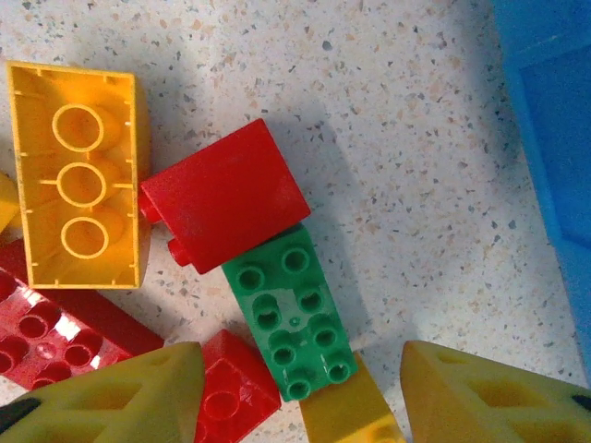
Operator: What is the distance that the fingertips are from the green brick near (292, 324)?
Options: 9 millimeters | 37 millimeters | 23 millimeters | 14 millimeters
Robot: 37 millimeters
